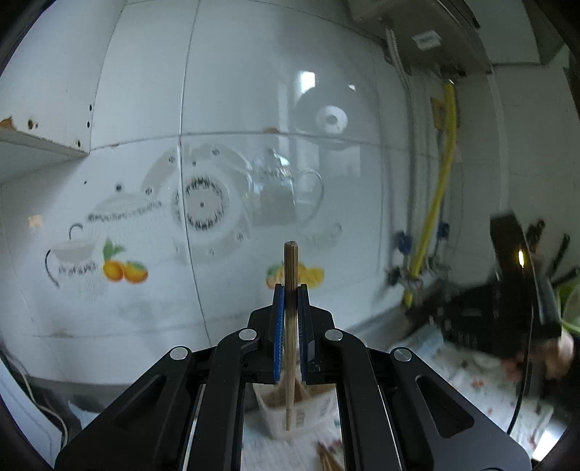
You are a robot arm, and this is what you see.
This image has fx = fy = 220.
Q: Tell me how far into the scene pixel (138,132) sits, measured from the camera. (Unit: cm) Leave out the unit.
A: 19.7
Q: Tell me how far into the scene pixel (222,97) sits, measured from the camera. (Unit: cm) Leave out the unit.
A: 23.3
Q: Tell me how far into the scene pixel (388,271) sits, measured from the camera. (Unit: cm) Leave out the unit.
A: 43.8
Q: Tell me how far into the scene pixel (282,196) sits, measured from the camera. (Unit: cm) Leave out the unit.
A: 30.0
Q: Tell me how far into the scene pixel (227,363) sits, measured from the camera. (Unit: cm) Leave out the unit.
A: 6.2
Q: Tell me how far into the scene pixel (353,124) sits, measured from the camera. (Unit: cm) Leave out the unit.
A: 32.8
